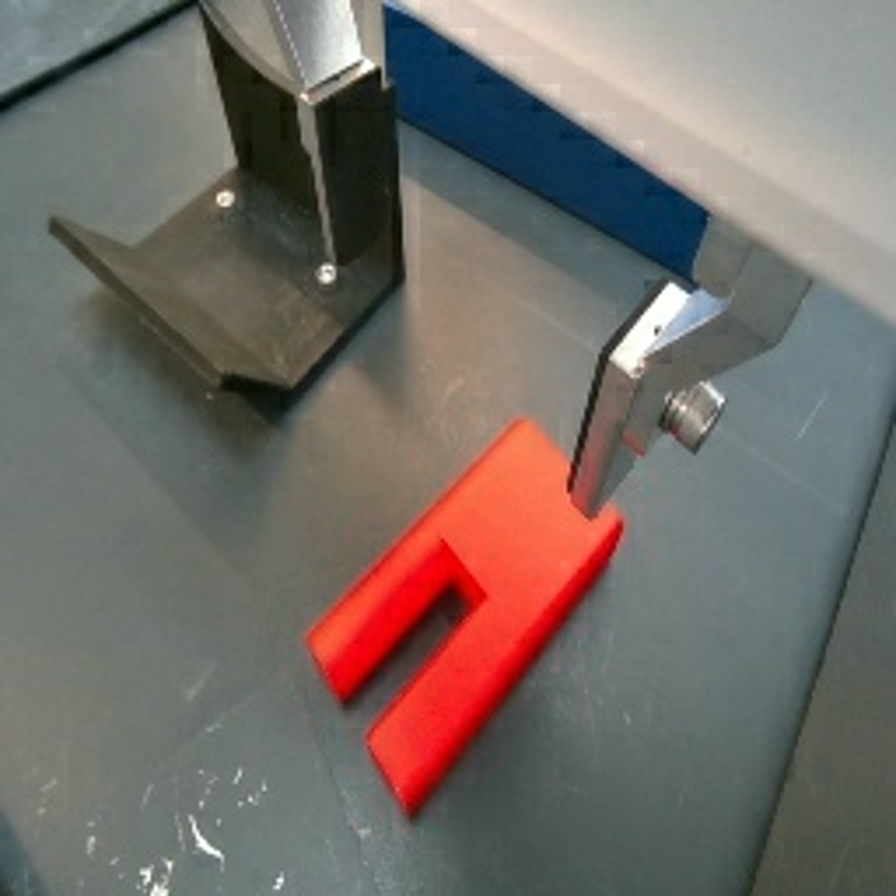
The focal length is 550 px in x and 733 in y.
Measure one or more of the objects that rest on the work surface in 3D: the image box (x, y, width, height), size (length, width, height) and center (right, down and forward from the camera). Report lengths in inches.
1. red U-shaped block: [308, 420, 315, 396]; [3.9, 2.0, 0.8]; [0.3, 1.5, 7.3] in

